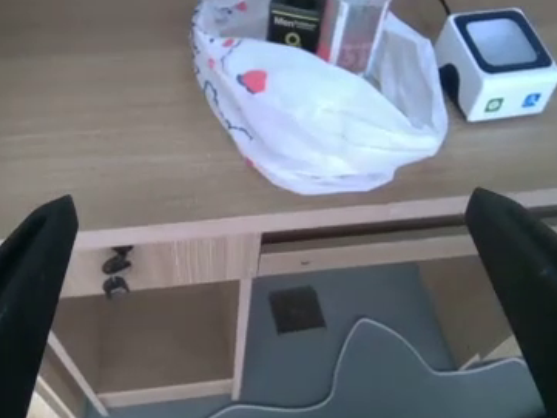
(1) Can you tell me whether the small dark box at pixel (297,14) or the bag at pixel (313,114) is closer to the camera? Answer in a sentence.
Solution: The bag is the nearer one.
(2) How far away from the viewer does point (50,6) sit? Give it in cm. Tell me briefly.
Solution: 62.9 centimetres.
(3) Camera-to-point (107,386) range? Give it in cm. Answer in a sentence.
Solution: The depth is 86.9 centimetres.
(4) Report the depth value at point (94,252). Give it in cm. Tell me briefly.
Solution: Somewhere near 47.3 centimetres.
